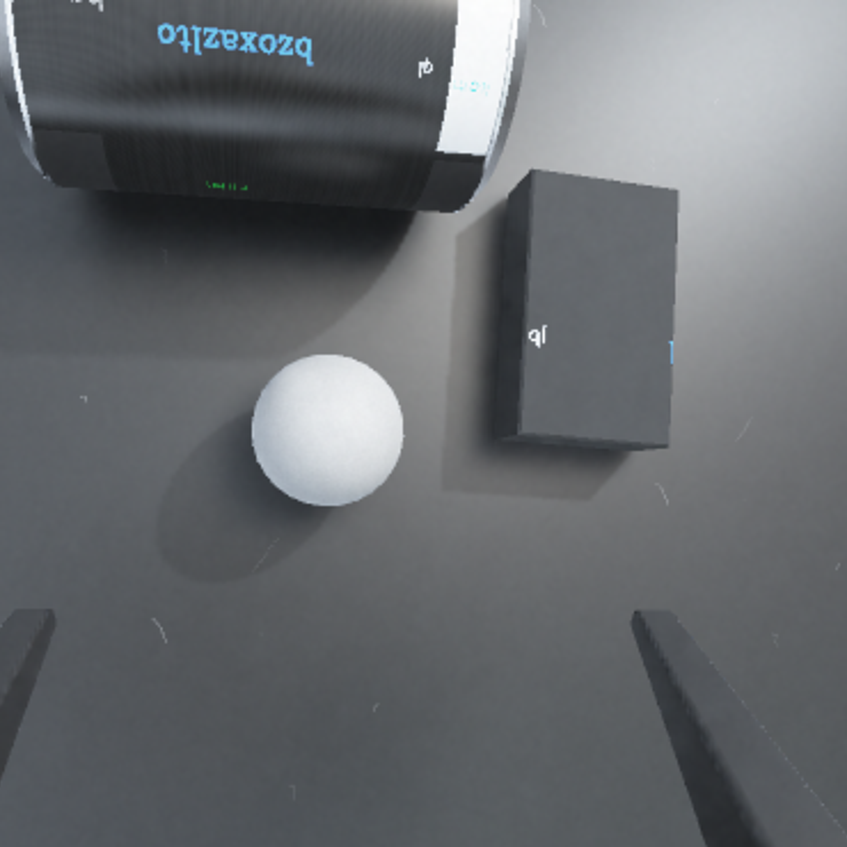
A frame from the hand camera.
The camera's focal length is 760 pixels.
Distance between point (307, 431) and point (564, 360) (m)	0.078
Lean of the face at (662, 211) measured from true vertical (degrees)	90
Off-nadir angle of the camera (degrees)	15
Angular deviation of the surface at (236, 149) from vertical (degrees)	22
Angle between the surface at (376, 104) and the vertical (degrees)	44
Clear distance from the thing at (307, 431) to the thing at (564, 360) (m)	0.032
